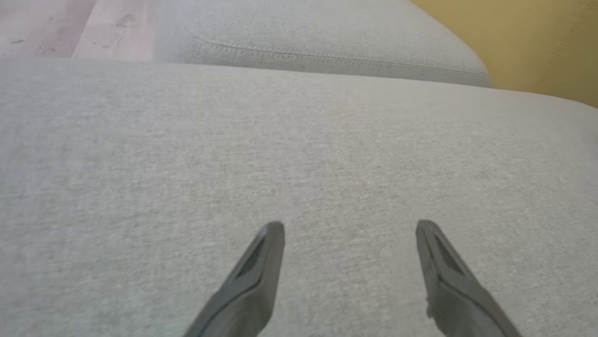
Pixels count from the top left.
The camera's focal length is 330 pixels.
From where this photo was taken, how far away is pixel (172, 273)? Spell it out.

Thirteen centimetres

From this vantage point, how far off is pixel (459, 222)? Spell it out.

Seventeen centimetres

depth from camera for pixel (44, 314)
Spell it out.

Eleven centimetres

